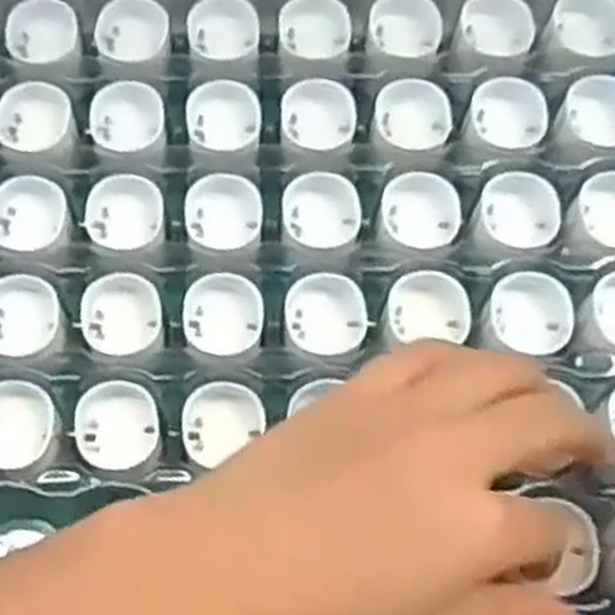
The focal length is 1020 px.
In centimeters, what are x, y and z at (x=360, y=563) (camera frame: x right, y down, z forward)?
(1.4, 6.8, 27.5)

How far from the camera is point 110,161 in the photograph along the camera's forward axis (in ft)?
1.262

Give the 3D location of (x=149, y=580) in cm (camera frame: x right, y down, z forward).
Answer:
(-4.2, 7.3, 26.8)

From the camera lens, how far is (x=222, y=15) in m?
0.406

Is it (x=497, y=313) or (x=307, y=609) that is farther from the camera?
(x=497, y=313)

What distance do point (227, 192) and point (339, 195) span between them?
1.65 inches

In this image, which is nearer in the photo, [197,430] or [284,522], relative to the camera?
[284,522]

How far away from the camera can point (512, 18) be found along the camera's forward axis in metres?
0.414

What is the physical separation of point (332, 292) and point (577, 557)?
0.121 meters

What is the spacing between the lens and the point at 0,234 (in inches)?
14.60

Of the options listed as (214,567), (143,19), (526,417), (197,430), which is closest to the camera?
(214,567)

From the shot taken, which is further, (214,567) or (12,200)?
(12,200)

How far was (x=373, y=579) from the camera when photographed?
274 mm

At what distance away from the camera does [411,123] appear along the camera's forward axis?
398 millimetres

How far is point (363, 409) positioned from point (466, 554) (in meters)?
0.048

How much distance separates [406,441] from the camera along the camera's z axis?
0.948ft

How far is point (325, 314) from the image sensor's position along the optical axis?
371mm

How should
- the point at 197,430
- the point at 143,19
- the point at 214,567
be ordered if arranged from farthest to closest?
the point at 143,19 → the point at 197,430 → the point at 214,567

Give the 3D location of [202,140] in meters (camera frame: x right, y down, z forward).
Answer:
(-0.041, -0.064, 0.393)

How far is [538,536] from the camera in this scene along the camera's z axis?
29.0 cm

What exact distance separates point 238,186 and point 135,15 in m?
0.089

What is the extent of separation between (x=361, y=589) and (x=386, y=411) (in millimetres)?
50
